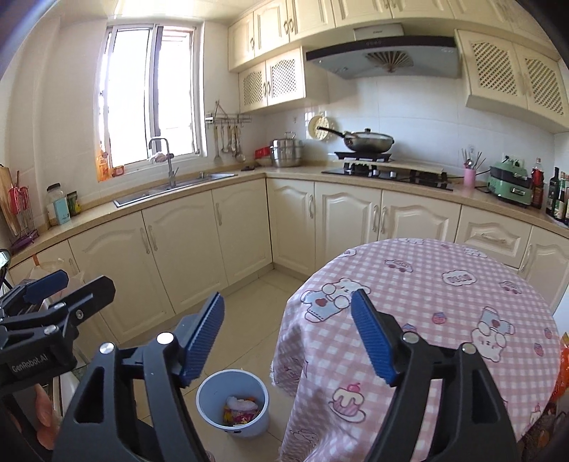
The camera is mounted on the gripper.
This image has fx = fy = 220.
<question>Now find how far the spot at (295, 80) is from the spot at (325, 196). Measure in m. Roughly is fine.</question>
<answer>0.9</answer>
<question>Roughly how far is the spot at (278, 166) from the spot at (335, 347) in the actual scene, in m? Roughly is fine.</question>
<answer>1.6</answer>
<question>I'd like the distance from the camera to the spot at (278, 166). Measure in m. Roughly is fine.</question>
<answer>1.7</answer>
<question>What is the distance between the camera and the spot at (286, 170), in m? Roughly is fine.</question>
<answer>1.5</answer>
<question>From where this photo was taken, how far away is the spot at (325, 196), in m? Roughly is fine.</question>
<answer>1.2</answer>
